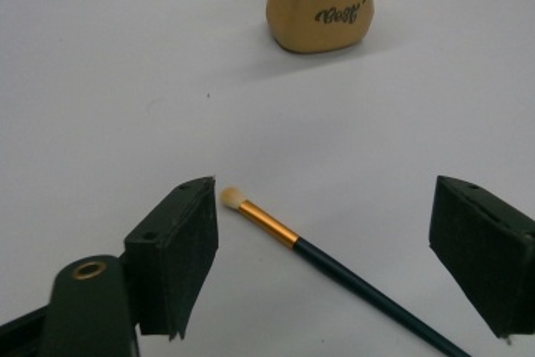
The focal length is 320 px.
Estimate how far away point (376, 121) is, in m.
0.219
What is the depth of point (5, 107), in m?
0.216
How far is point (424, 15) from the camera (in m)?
0.298
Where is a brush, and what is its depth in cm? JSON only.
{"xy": [232, 198], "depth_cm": 17.7}
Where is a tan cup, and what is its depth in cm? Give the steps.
Location: (314, 26)
Endpoints: (271, 26), (367, 26)
Size in the image = 367 - 271 = 96 px
Physical size ≈ 7.5 cm
Depth = focal length · physical size / size in the image = 320 · 7.5 / 96 = 25.0 cm
